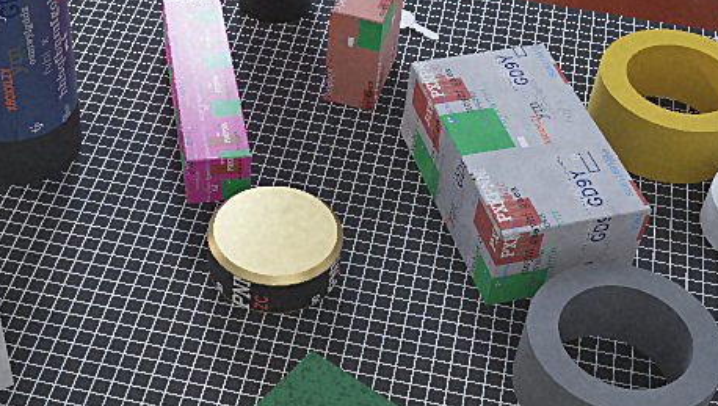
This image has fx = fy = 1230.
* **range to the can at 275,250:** 74.8 cm.
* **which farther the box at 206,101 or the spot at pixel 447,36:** The spot at pixel 447,36.
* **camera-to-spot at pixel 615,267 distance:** 74.3 cm.
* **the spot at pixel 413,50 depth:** 95.5 cm.
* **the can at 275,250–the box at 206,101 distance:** 14.0 cm.
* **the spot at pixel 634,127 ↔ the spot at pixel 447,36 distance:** 18.4 cm.
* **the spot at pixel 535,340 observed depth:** 69.7 cm.
